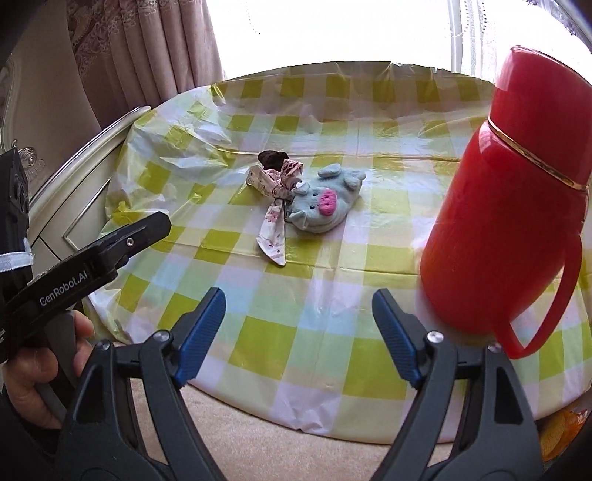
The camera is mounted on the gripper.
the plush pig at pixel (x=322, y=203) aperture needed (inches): 3.0
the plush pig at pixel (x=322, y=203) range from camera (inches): 10.6
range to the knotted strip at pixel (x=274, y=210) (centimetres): 30.5
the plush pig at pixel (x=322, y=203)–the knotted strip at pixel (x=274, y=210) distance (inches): 2.8
